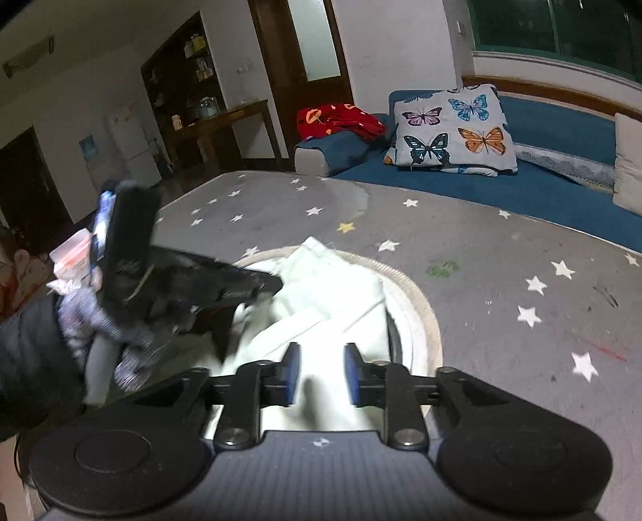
### What depth does the camera see the point at column 362, row 68 at (feet)? No need to be exact. Leave out the unit.
6

### Does the point at column 167, row 512 appear closer to the camera than the point at column 389, row 198 in this picture?
yes

### Verify: the point at column 297, row 82 has smaller depth from the camera than the point at column 411, row 409.
no

### Determine the distance from the point at column 362, row 68 to the point at column 425, row 154. (in feet) No need to be exact. Leave out the unit.
3

### Give me the range from the camera to the point at column 411, row 134. (in feet) No need to be exact. Leave out the unit.
4

### What's the depth to the point at column 425, row 154 (feet)? No need to be exact. Leave out the unit.
4

